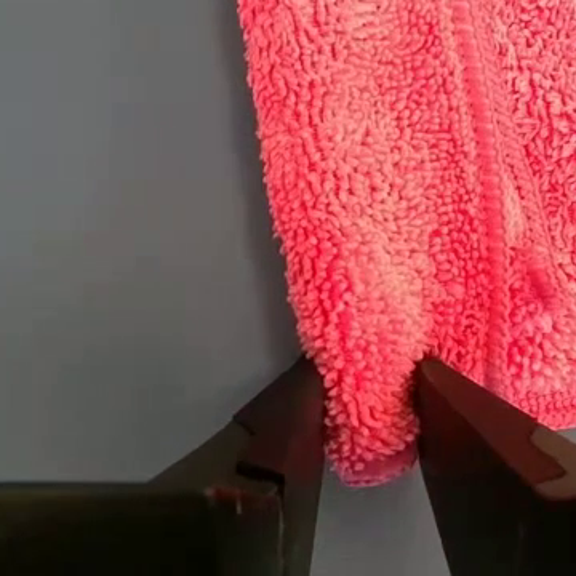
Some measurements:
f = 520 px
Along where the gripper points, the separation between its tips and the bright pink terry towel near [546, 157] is 28 mm.
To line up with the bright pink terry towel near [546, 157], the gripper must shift right.
